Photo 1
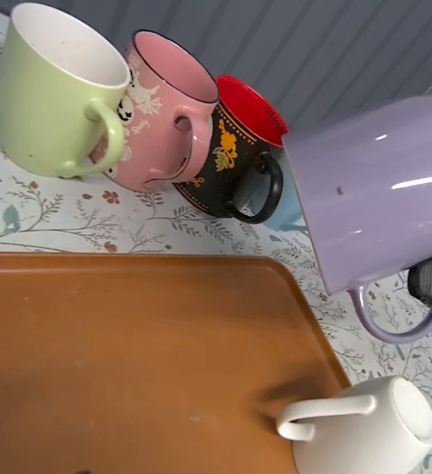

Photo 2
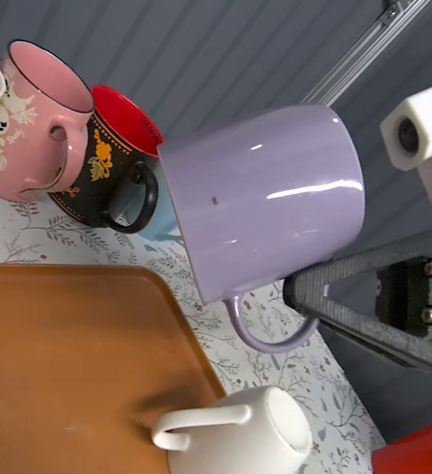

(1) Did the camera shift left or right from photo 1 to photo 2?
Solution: right
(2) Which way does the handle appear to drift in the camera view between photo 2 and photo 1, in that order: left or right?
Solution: right
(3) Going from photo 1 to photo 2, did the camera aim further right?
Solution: yes
